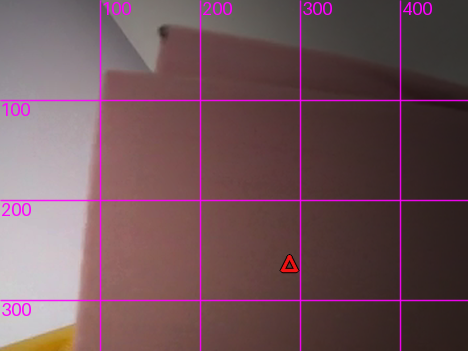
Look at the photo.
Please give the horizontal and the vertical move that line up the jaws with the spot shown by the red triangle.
0 cm right and 4 cm up

